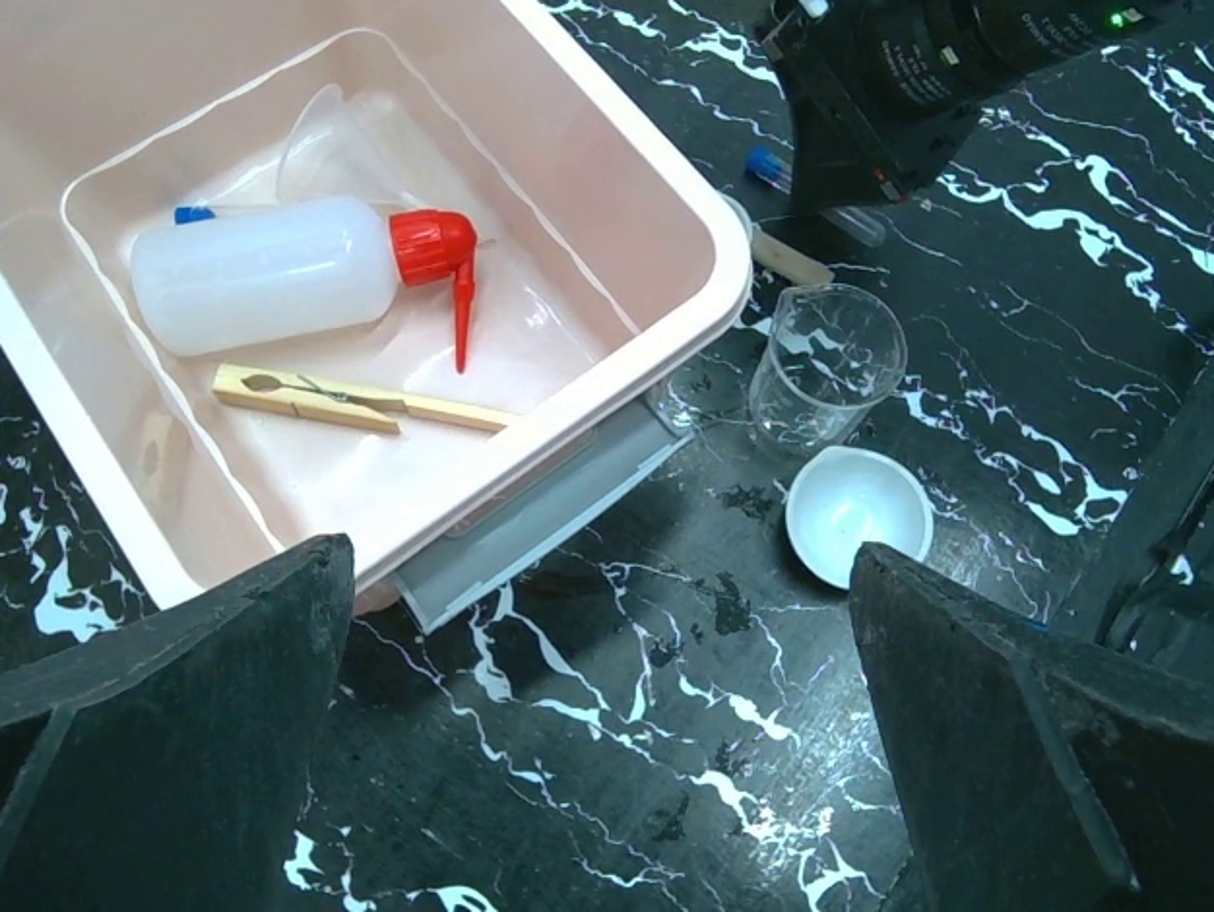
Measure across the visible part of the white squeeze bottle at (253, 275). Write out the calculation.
True span ~ 14.9 cm
Edge pixels: (132, 270), (473, 286)
Span in the image = sqrt((473 - 132)**2 + (286 - 270)**2) = 341 px
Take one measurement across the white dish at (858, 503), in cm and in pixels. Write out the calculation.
True span ~ 6.4 cm
Edge pixels: (791, 537), (922, 485)
Span in the image = sqrt((922 - 791)**2 + (537 - 485)**2) = 141 px
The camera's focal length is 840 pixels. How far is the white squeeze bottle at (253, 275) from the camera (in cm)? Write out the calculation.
Depth = focal length * true span / span in the image = 840 * 14.9 / 341 = 36.7 cm
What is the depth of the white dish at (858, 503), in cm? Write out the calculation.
Depth = focal length * true span / span in the image = 840 * 6.4 / 141 = 38.1 cm
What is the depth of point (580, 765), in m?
0.358
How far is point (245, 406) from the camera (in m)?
0.397
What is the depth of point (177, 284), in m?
0.366
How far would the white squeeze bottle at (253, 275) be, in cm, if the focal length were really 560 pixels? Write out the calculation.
Depth = focal length * true span / span in the image = 560 * 14.9 / 341 = 24.5 cm
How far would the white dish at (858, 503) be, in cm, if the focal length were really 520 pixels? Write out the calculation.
Depth = focal length * true span / span in the image = 520 * 6.4 / 141 = 23.6 cm
